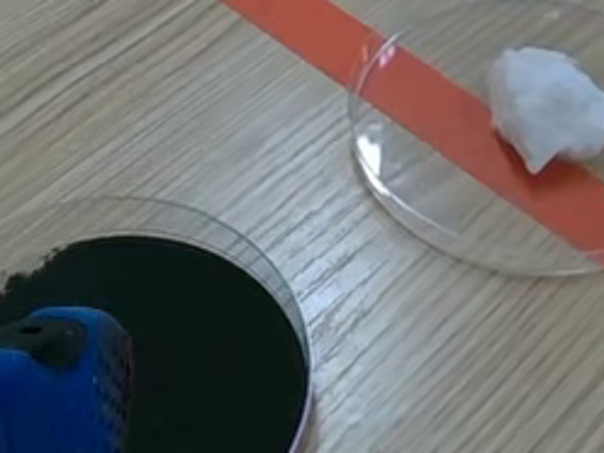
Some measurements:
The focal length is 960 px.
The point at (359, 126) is 0.0 cm above the table.
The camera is 17.7 cm above the table.
